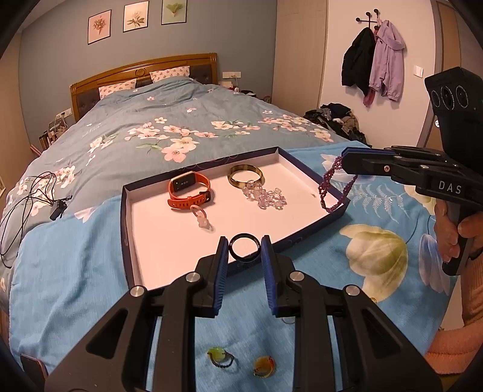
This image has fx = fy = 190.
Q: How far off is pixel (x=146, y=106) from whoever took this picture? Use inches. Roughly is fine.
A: 42 in.
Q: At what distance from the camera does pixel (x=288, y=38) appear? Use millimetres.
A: 1728 mm.
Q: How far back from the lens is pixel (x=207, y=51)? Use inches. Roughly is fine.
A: 68 in.
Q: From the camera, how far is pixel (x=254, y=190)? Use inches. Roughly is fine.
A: 12 in.
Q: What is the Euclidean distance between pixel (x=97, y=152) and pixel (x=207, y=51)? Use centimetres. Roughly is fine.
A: 201 cm.
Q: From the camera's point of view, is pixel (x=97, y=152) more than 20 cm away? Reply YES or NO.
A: YES.
